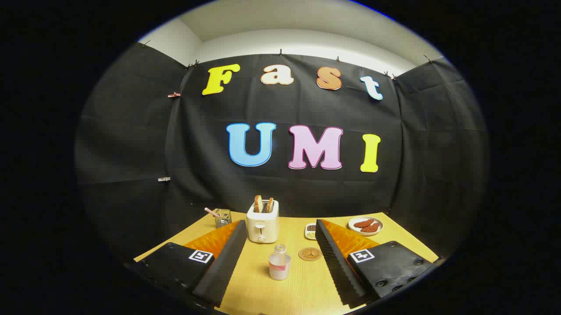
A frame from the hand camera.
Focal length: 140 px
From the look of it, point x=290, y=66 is 0.853 metres from the camera.
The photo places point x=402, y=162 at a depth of 0.901 metres.
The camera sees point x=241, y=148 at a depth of 0.863 metres.
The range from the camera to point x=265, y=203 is 0.656 metres.
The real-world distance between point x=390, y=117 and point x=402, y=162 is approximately 0.448 metres.
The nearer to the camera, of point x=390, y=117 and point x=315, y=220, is point x=315, y=220.
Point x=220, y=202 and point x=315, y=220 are 0.619 metres apart.
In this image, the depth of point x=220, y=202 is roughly 0.866 metres.
